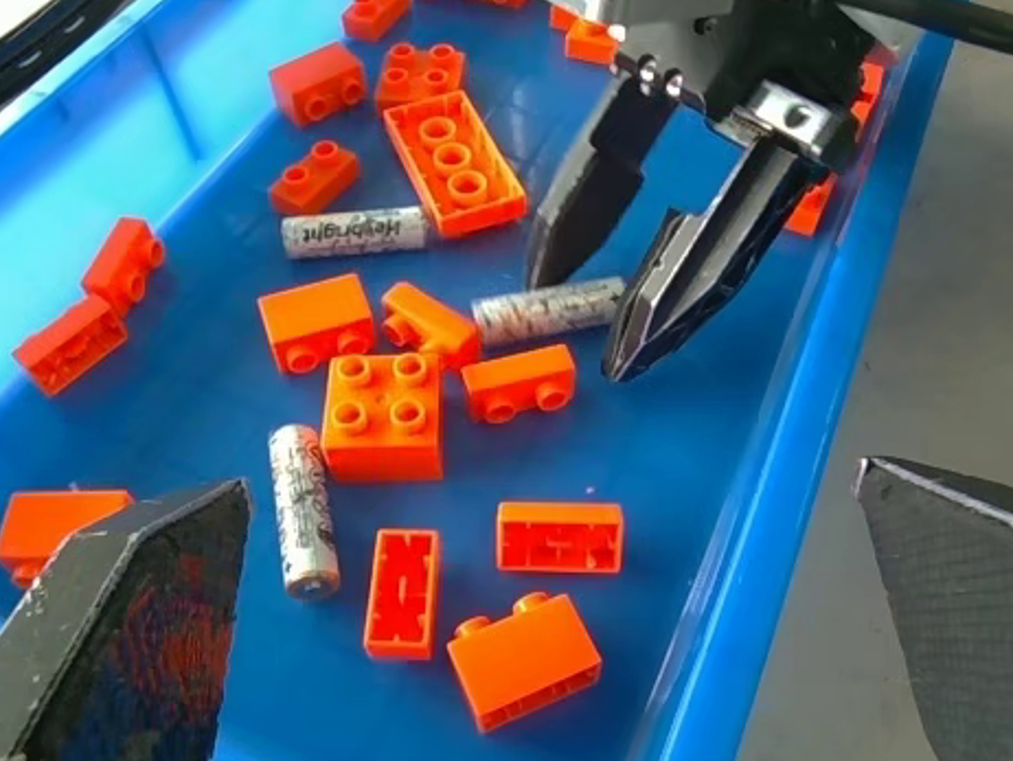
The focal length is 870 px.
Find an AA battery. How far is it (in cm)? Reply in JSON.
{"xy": [362, 229], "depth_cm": 25.8}
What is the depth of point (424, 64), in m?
0.297
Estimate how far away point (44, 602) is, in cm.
6.7
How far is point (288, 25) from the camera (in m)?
0.296
